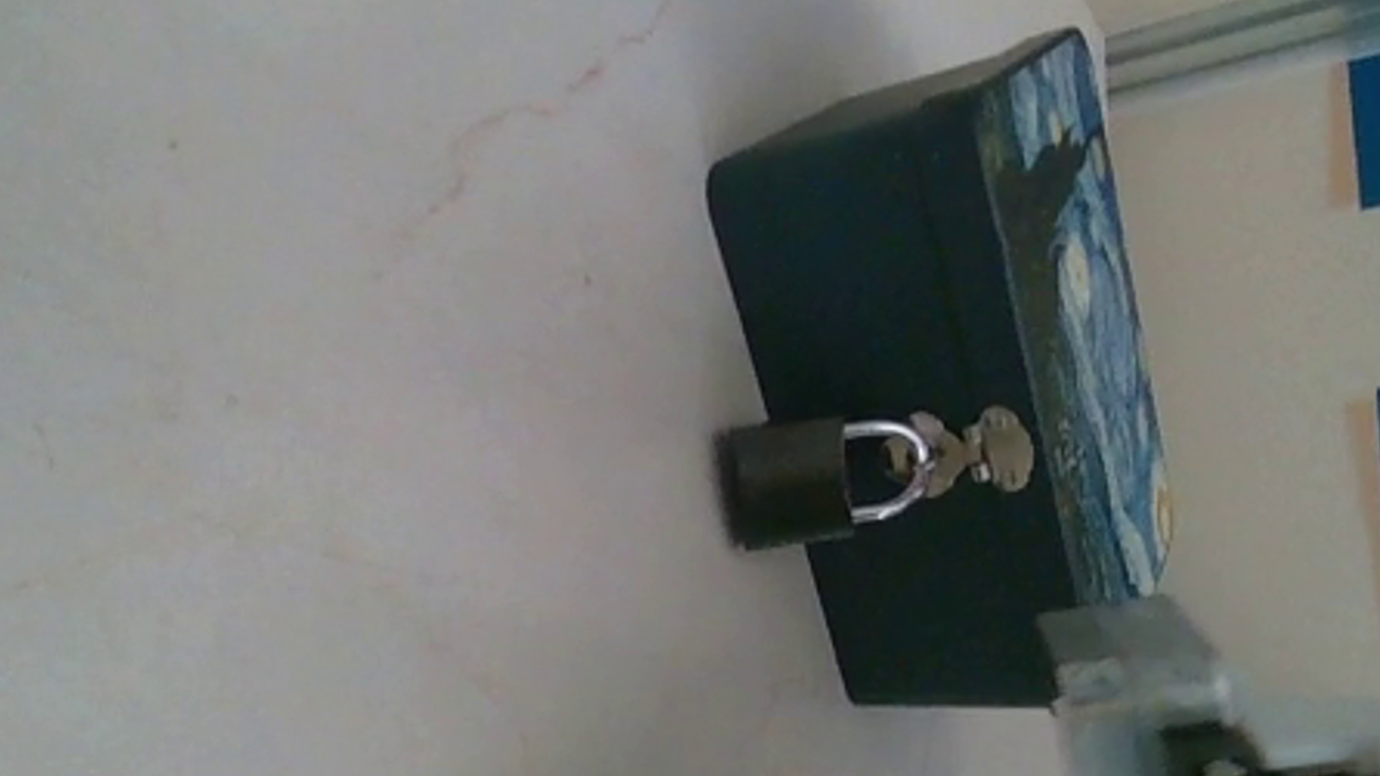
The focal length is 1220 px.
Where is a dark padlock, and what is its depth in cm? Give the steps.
Position in the image: (784, 471)
Opposite edges: (821, 422), (837, 536)
Span in the image = √((837 - 821)² + (536 - 422)²) = 115 px
Actual span ≈ 2.9 cm
Depth = focal length × actual span / span in the image = 1220 × 2.9 / 115 = 30.8 cm
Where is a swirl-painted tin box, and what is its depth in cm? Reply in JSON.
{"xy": [923, 239], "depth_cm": 29.4}
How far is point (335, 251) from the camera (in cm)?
21.2
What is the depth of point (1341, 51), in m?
0.730
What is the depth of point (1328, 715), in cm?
17.2
